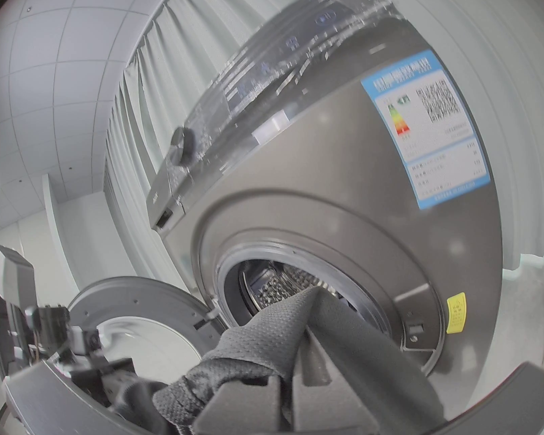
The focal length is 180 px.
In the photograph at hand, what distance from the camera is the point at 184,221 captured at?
0.309 m

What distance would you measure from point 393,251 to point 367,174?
7.5cm

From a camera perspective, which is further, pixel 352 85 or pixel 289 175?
pixel 289 175

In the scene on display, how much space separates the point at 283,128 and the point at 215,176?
0.366 ft

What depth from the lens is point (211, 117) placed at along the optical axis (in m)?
0.195

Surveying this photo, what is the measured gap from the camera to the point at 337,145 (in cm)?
13.5

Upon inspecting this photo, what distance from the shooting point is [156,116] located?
43.83 inches

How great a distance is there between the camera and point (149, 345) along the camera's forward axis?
0.278 metres

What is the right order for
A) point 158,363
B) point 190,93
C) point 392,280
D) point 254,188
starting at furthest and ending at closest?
1. point 190,93
2. point 158,363
3. point 254,188
4. point 392,280

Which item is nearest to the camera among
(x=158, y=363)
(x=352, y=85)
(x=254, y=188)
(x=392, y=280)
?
(x=352, y=85)

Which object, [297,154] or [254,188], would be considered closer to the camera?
[297,154]

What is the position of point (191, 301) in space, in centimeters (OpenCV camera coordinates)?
(-18.3, 18.5, 35.0)

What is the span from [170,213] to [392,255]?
38.6cm

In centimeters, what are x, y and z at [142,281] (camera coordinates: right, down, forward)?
(-28.3, 13.4, 31.5)

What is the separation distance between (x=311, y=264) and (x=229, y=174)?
14.4 cm

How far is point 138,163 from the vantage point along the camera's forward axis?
1317mm

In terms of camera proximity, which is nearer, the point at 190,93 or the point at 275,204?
the point at 275,204

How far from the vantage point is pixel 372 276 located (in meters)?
0.159

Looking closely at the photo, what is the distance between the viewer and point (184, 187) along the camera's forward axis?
26.6 centimetres

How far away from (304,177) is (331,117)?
2.28 inches

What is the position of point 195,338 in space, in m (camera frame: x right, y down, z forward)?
(-0.175, 0.267, 0.324)

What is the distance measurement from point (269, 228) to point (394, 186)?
146 millimetres

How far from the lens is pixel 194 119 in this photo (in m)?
0.222
